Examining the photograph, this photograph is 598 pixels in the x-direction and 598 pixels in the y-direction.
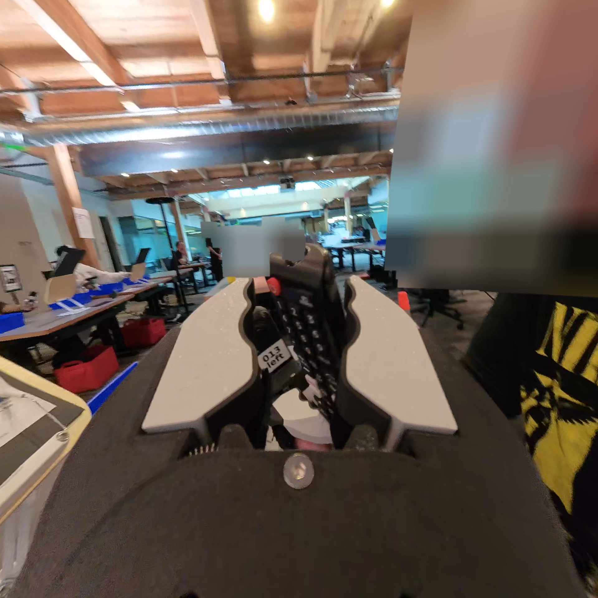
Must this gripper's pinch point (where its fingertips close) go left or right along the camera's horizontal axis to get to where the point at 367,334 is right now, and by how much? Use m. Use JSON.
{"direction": "right", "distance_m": 0.023}

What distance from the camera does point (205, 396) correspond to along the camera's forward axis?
6.7cm

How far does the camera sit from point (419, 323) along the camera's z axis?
9.355 ft

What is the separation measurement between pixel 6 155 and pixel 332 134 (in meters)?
5.956

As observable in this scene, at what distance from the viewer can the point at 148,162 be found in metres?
3.875

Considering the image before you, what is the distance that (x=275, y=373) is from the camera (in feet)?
0.998

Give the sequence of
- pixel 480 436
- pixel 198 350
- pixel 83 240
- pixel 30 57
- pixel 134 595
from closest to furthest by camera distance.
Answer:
pixel 134 595 < pixel 480 436 < pixel 198 350 < pixel 30 57 < pixel 83 240

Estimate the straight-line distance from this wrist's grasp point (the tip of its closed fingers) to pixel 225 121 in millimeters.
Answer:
4091

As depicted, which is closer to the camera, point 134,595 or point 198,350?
point 134,595

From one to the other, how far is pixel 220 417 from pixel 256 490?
0.023m

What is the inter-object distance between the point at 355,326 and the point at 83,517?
82 millimetres

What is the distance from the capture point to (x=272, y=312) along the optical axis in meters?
0.354

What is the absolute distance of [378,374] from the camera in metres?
0.073

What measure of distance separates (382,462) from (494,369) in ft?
1.480

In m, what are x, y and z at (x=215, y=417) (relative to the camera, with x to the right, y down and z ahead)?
(-0.021, 0.030, 0.064)

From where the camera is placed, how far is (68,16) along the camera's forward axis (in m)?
2.275

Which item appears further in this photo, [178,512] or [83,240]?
[83,240]

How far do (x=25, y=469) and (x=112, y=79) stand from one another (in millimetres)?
4165

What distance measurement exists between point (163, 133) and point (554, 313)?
4.299 m

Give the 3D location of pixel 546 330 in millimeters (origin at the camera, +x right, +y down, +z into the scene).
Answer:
(308, 39, 312)

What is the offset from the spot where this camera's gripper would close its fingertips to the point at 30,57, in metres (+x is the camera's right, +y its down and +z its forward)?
(-3.051, -2.732, 2.705)

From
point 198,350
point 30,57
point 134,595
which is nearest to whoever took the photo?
point 134,595

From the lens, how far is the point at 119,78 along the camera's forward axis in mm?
3002

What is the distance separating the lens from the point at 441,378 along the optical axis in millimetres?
72

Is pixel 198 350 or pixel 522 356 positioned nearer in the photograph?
pixel 198 350

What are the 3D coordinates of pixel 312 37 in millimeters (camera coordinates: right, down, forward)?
(163, -3146, 3015)

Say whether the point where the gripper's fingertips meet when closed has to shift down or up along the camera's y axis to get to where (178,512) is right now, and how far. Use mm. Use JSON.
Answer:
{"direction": "down", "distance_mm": 48}
